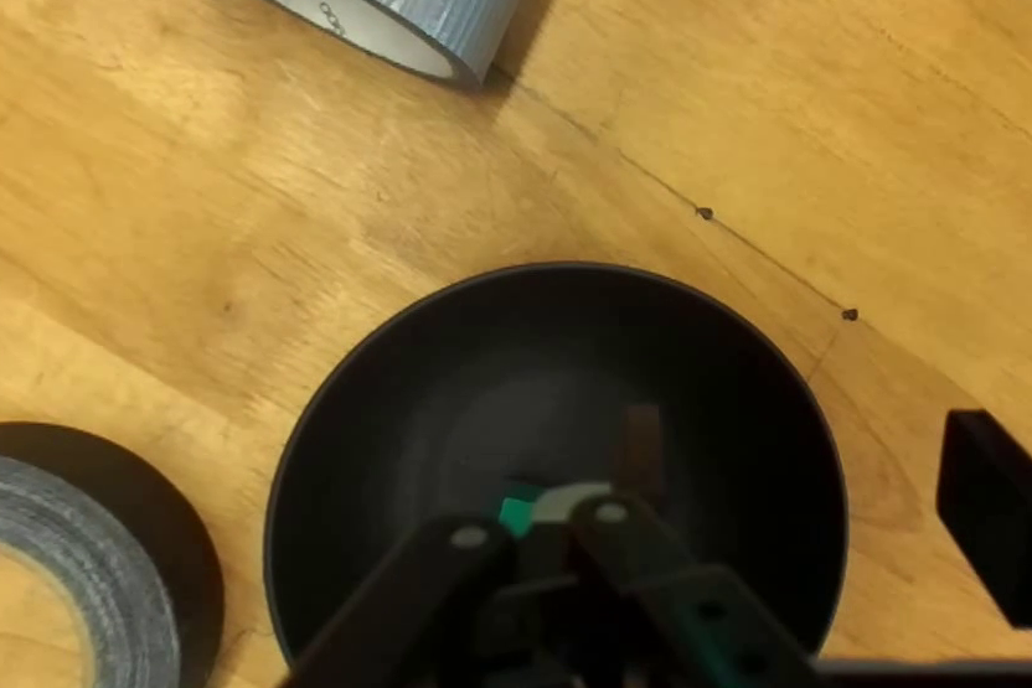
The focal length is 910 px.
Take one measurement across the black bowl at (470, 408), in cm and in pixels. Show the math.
Physical size ~ 16.2 cm
Opposite edges: (280, 463), (836, 455)
Size in the image = sqrt((836 - 280)**2 + (463 - 455)**2) = 556 px
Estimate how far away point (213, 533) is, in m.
0.315
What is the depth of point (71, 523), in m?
0.263
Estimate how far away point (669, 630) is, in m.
0.092
